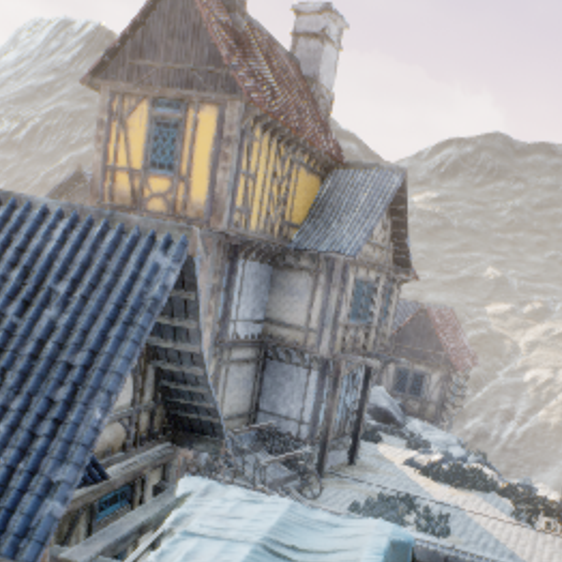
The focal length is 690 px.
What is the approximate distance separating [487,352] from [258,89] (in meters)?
60.7

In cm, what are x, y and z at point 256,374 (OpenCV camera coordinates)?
(-73, 310, 2219)

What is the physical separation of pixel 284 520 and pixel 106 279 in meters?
3.60

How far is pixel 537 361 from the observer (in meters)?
72.0

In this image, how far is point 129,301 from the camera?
7.48 meters

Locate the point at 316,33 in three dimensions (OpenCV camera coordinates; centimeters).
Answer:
(135, -774, 2475)

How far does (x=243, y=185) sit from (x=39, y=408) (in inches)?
495

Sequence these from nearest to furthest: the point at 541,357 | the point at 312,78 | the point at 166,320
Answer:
the point at 166,320
the point at 312,78
the point at 541,357

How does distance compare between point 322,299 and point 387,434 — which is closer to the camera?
point 322,299

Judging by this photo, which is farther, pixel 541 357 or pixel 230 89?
pixel 541 357

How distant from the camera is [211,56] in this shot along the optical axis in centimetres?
1854

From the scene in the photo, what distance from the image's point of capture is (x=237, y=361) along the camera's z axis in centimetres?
2084

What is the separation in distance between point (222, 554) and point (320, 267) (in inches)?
583

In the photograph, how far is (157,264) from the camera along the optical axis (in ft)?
25.4

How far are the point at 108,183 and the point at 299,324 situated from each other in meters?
6.60

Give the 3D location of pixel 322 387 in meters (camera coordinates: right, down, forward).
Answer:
(1.38, 3.43, 21.60)

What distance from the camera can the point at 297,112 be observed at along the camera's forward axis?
21.3m

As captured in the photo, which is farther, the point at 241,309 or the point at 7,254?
the point at 241,309

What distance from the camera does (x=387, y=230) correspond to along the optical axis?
77.5ft

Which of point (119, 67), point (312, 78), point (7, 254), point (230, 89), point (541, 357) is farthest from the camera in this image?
point (541, 357)

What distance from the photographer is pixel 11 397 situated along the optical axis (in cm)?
679

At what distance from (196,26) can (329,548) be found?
47.2ft

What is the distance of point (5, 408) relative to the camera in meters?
6.71
